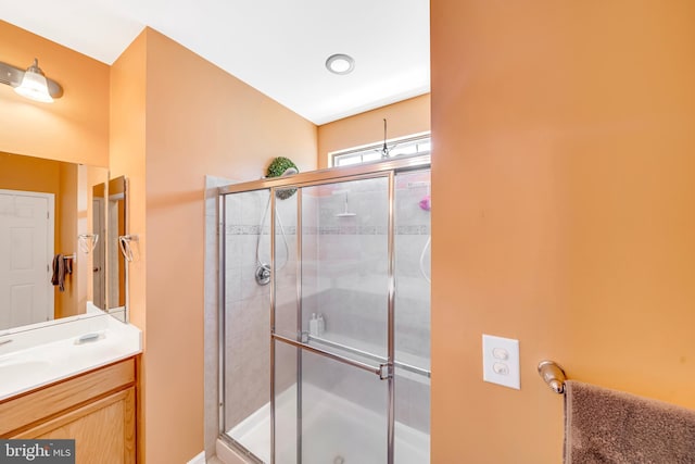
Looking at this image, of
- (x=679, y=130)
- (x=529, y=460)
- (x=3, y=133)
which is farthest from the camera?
(x=3, y=133)

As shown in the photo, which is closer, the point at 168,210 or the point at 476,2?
the point at 476,2

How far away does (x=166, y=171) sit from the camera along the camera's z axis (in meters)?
1.47

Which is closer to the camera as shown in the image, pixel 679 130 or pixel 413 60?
pixel 679 130

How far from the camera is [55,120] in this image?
147cm

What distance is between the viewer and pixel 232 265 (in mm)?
1808

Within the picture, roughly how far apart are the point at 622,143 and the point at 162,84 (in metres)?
2.06

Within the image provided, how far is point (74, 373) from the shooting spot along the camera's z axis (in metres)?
1.16

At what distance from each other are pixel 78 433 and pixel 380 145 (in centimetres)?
272

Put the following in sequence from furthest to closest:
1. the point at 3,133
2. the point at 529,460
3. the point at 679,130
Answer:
the point at 3,133 → the point at 529,460 → the point at 679,130

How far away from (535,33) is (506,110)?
19 cm

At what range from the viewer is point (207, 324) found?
167 centimetres

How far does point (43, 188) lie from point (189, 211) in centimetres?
80

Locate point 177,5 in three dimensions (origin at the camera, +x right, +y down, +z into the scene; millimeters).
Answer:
(-879, -1168, 1271)

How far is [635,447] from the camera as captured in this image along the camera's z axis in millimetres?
500

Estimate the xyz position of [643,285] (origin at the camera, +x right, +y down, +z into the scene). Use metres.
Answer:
(0.66, 0.12, 0.55)

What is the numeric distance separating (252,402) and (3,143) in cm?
218

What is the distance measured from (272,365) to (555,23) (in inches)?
81.7

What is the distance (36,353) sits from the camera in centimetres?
136

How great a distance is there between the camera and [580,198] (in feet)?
1.96

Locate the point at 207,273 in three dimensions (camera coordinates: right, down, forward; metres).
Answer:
(-0.95, 0.28, 1.67)

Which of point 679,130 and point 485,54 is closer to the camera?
point 679,130

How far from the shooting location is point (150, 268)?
1.40 metres
